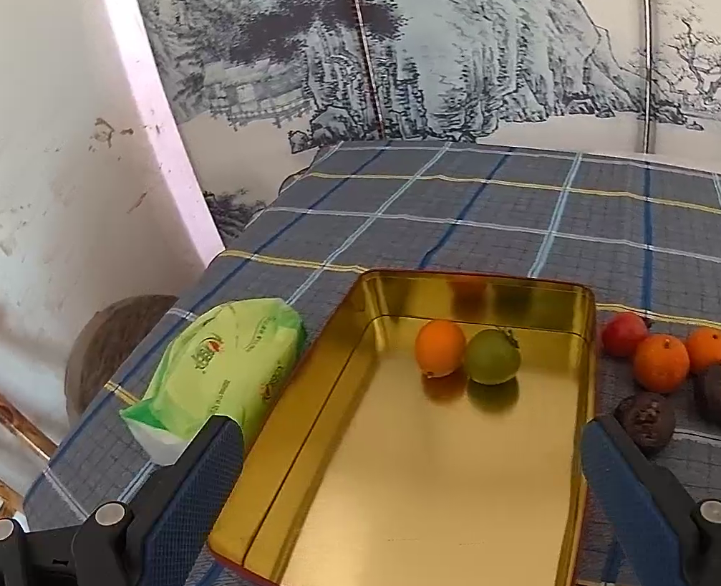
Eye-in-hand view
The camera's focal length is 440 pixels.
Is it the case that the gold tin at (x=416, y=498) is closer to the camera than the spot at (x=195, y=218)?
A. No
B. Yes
B
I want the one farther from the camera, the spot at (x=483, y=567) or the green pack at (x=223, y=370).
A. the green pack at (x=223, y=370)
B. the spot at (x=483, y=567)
A
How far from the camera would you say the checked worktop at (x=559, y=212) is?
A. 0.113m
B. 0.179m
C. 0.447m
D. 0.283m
C
